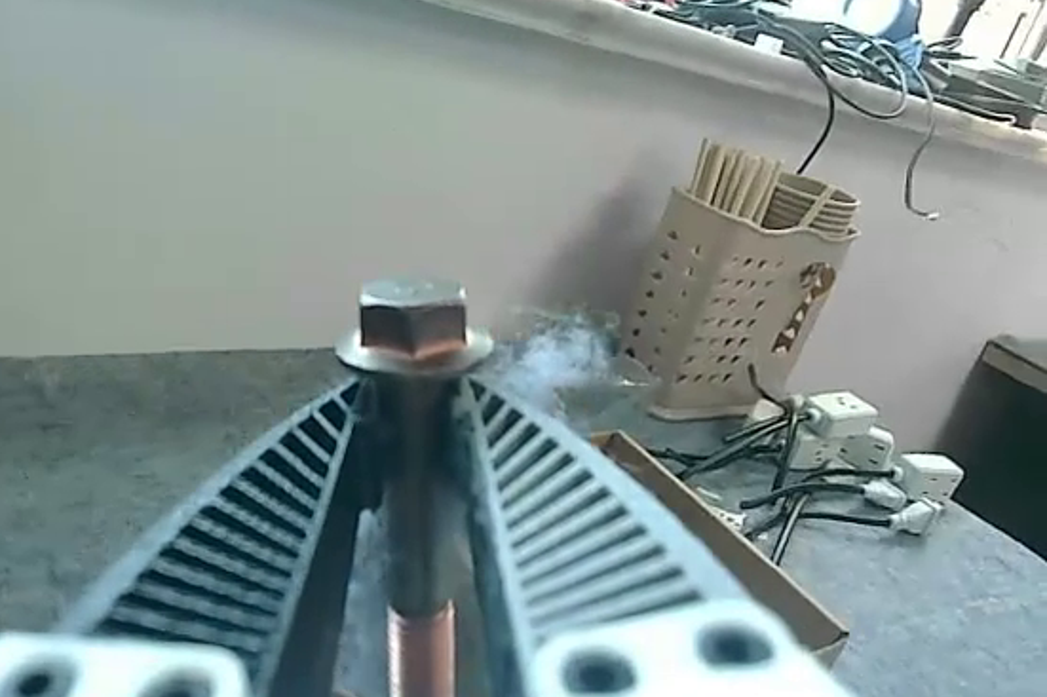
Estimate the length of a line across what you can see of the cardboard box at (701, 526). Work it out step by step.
Physical size: about 15.6 cm
Edges: (599, 434), (839, 650)
Size in pixels = sqrt((839 - 599)^2 + (650 - 434)^2) = 323 px
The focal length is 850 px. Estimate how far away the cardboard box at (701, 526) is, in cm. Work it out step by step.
Depth = focal length * physical size / size in pixels = 850 * 15.6 / 323 = 41.1 cm
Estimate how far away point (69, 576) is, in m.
0.342
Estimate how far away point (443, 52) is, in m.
0.537
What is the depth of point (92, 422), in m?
0.439
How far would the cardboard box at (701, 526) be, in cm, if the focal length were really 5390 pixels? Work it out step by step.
Depth = focal length * physical size / size in pixels = 5390 * 15.6 / 323 = 260.3 cm
